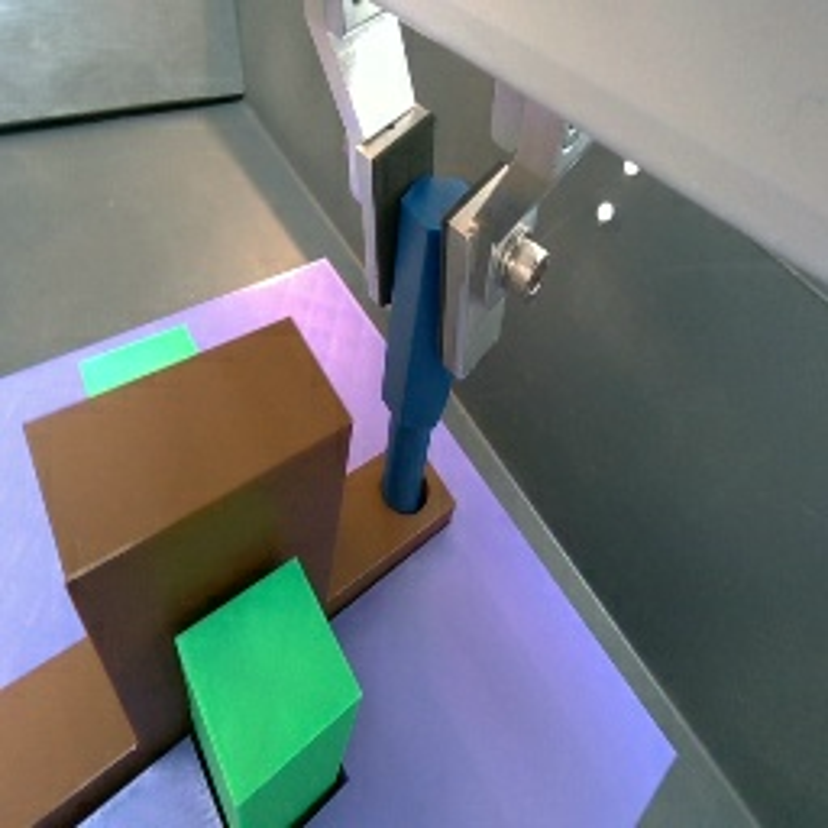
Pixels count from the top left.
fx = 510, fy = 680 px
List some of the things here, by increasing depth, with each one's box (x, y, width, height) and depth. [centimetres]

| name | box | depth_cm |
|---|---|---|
| brown block | [26, 323, 323, 437] | 9.7 |
| green block | [175, 560, 187, 268] | 10.8 |
| brown block | [0, 640, 136, 188] | 13.2 |
| green block | [81, 327, 116, 71] | 14.9 |
| purple board | [0, 262, 673, 566] | 17.3 |
| brown block | [327, 456, 129, 159] | 18.4 |

